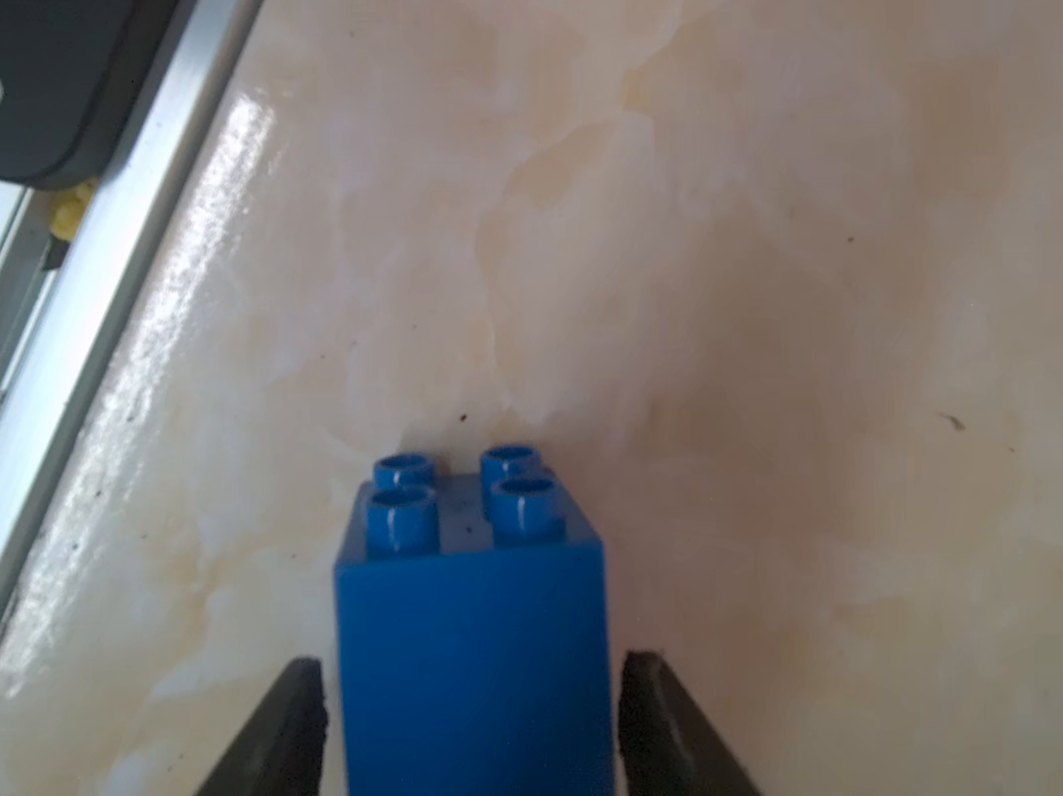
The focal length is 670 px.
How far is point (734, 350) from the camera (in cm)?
11.2
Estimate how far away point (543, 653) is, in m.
0.078
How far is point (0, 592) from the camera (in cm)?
10.6
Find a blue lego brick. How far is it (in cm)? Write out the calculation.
Location: (471, 601)
Edges: (341, 682), (608, 666)
Apparent size = sqrt((608 - 341)^2 + (682 - 666)^2) = 267 px
Physical size: about 3.1 cm
Depth = focal length * physical size / apparent size = 670 * 3.1 / 267 = 7.8 cm
